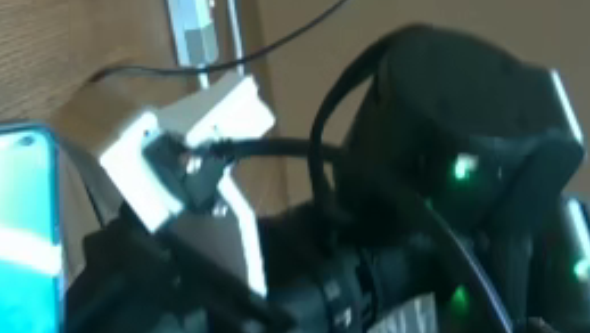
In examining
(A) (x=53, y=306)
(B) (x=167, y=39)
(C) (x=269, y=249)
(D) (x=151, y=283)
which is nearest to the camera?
(A) (x=53, y=306)

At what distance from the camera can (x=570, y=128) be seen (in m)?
0.251

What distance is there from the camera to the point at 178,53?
58.3 cm

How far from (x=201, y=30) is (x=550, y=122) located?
14.99 inches

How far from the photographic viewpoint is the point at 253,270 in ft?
0.814

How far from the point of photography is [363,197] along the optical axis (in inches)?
10.64

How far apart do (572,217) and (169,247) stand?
167mm

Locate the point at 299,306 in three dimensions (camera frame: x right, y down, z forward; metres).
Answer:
(0.000, 0.047, 0.258)

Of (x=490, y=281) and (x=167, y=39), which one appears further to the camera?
(x=167, y=39)

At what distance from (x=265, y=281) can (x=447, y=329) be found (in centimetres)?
9.1

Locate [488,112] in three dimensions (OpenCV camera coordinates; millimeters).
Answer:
(60, -17, 245)

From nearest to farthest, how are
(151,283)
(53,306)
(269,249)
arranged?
(53,306) → (151,283) → (269,249)

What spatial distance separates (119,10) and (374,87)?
262mm

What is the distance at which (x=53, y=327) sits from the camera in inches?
8.47

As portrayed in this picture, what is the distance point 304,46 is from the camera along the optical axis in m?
0.971

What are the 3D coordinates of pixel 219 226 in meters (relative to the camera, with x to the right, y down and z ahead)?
(-0.025, 0.020, 0.246)

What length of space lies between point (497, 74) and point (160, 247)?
12.8 centimetres

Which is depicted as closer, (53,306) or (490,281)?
(53,306)

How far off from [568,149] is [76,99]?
0.247m

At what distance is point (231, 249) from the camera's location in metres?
0.247

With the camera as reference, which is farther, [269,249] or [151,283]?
[269,249]

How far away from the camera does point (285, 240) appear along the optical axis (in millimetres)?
276

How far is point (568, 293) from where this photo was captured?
30.2 cm
